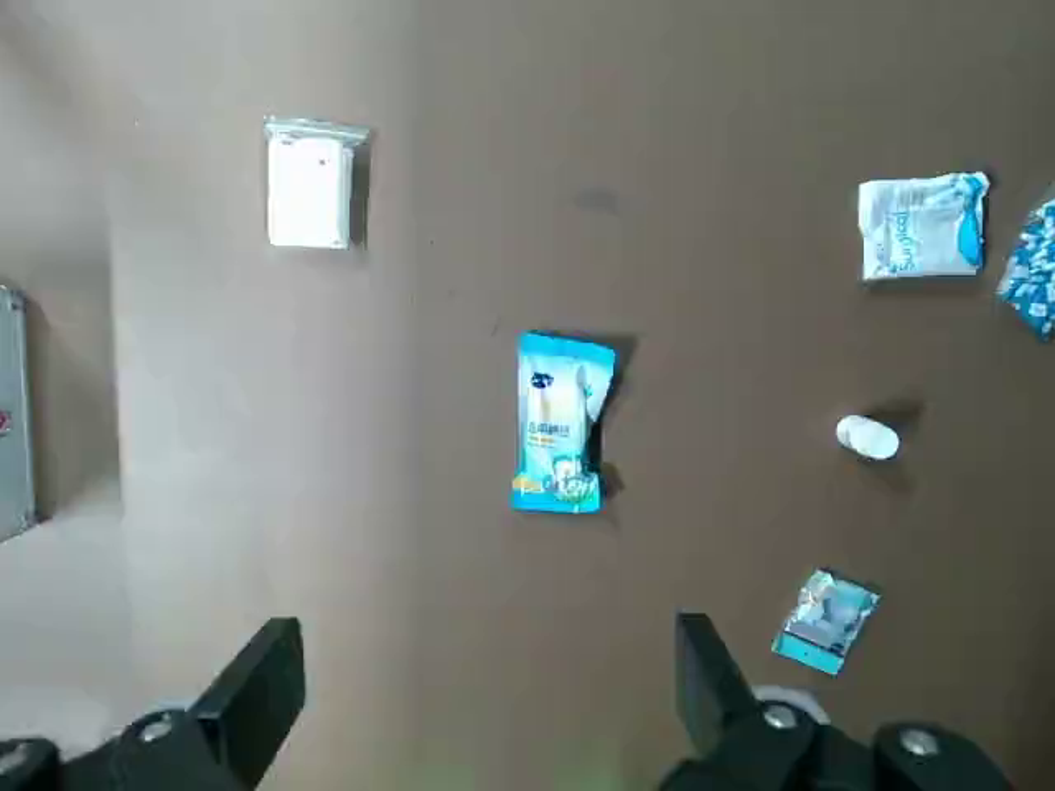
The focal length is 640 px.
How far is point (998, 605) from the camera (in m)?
0.649
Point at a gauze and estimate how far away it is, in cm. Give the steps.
Pixel: (310, 196)
Opposite edges: (312, 246), (317, 121)
Apparent size = √((317 − 312)² + (246 − 121)²) = 125 px
Actual size ≈ 11.7 cm
Distance = focal length × actual size ÷ apparent size = 640 × 11.7 ÷ 125 = 59.9 cm
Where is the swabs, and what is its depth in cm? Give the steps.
Pixel: (553, 444)
Opposite edges: (558, 512), (568, 337)
Apparent size = √((568 − 558)² + (512 − 337)²) = 175 px
Actual size ≈ 17.1 cm
Distance = focal length × actual size ÷ apparent size = 640 × 17.1 ÷ 175 = 62.5 cm
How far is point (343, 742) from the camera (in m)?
0.693
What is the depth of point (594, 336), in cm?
61.9
